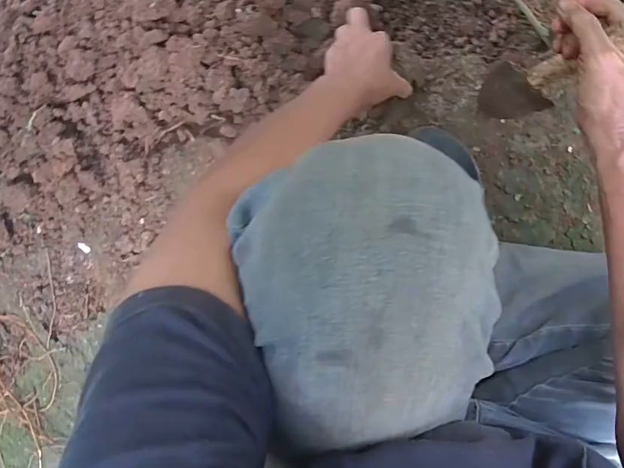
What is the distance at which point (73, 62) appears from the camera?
0.576 metres

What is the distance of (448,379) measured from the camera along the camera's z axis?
8.02 inches

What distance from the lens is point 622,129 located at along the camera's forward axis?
27.7 centimetres

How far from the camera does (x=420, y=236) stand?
0.524ft

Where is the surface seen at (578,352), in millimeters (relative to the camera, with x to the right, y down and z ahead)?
(261, 110, 384)

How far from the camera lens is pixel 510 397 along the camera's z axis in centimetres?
39.4

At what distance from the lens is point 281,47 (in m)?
0.556

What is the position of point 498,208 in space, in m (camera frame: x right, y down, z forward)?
(0.233, -0.036, 0.543)

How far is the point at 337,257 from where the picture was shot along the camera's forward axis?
0.160 meters

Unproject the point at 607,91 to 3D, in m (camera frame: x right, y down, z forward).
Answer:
(0.208, -0.110, 0.270)

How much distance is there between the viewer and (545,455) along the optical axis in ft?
0.679

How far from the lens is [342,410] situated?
19.3cm
